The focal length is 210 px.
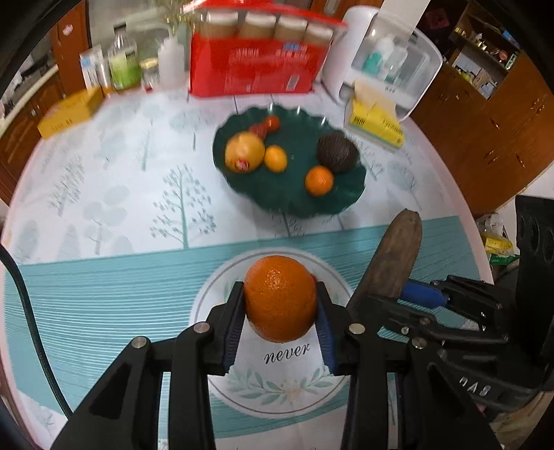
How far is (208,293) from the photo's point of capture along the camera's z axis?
0.217 metres

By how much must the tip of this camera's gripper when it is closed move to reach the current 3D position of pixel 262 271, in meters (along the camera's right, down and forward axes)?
(-0.006, -0.016, -0.022)

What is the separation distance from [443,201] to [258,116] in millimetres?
455

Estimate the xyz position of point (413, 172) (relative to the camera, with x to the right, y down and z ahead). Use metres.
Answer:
(0.314, -0.141, 0.397)

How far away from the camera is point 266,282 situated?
103 mm

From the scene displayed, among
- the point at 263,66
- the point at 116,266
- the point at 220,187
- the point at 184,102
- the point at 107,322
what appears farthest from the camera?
the point at 184,102

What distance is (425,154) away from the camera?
1.498 feet

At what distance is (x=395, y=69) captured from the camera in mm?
342

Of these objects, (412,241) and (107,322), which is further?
(107,322)

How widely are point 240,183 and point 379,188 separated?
24.3 cm

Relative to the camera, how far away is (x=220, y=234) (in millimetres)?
248

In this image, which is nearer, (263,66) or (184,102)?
(263,66)

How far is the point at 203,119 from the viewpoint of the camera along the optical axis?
0.328 meters

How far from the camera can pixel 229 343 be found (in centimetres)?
7.5

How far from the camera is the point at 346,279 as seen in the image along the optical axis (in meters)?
0.258

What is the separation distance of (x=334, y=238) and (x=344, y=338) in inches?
8.36

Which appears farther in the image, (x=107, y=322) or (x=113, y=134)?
(x=113, y=134)

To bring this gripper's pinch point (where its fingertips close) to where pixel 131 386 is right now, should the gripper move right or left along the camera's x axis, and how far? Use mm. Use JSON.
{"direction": "left", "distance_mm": 46}

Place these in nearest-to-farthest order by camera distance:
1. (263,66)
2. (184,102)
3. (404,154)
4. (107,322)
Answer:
(107,322)
(263,66)
(184,102)
(404,154)

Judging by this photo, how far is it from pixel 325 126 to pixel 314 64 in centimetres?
16.2

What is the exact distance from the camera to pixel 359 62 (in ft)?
1.296

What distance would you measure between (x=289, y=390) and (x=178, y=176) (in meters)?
0.305

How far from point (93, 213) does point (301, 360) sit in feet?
1.089

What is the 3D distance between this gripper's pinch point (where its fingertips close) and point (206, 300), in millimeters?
117

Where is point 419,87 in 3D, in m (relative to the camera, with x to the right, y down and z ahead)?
(0.374, -0.384, 0.358)

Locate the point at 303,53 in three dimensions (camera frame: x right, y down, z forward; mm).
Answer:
(55, -358, 304)

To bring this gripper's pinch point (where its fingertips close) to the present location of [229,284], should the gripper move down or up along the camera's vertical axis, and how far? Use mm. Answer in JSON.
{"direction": "down", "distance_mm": 20}
